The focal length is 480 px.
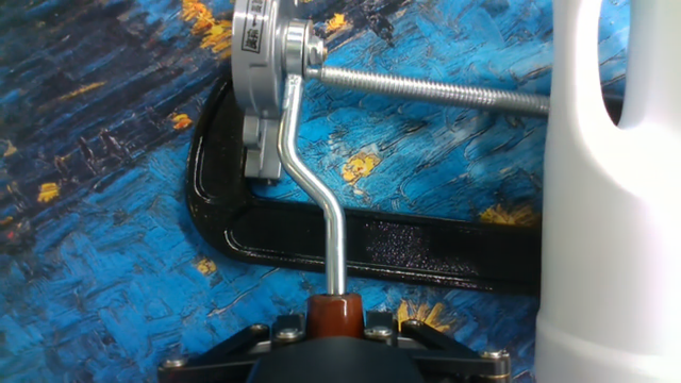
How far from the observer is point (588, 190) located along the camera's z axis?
0.755 feet

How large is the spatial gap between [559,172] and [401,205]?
10.7 cm

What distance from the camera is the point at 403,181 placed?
0.321 m

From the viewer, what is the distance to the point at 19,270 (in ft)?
1.066

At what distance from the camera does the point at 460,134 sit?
32.2cm

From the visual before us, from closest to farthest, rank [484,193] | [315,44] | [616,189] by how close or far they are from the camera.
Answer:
1. [616,189]
2. [315,44]
3. [484,193]

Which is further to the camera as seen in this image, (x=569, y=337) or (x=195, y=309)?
(x=195, y=309)

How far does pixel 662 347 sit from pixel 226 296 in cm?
24.5

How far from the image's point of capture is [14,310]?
32.4 centimetres

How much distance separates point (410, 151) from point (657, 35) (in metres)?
0.148

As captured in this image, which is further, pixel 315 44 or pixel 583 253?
pixel 315 44

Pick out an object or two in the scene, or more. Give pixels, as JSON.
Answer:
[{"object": "lever", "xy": [327, 202]}]

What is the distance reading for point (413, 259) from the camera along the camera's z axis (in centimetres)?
30.8

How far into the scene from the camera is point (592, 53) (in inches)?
9.43

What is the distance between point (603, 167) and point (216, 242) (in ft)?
0.733

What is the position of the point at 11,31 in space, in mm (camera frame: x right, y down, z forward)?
(-230, -107, 332)

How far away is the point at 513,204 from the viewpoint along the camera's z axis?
31.8 centimetres

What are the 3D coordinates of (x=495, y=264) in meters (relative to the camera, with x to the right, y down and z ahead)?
(0.097, 0.050, 0.309)
